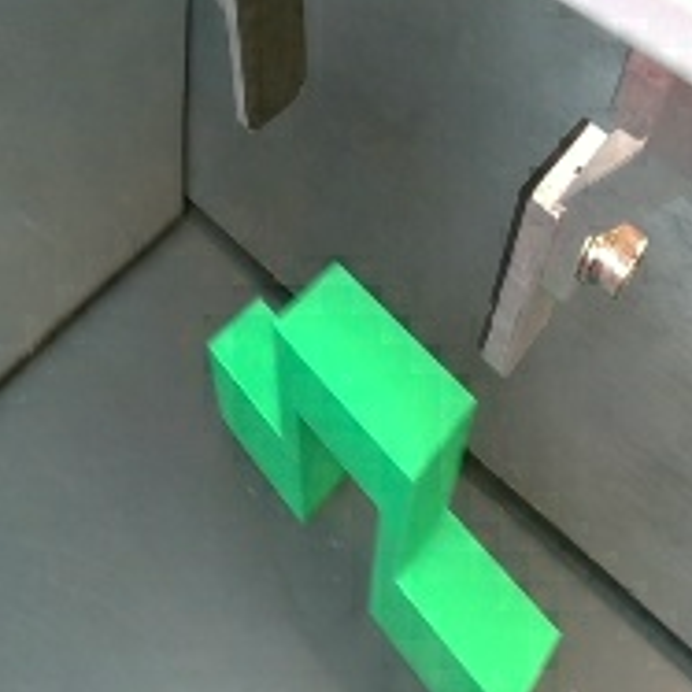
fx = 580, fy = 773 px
[INFO] the spot at (597,627) camera distance: 24.9 cm.
[INFO] the spot at (194,342) camera distance: 31.2 cm.
[INFO] lens-to-spot at (260,46) distance: 16.3 cm.
[INFO] the spot at (416,383) vs the spot at (175,357) nearer: The spot at (416,383).
[INFO] the spot at (146,531) camera depth: 26.3 cm.
[INFO] the spot at (508,449) distance to camera: 26.6 cm.
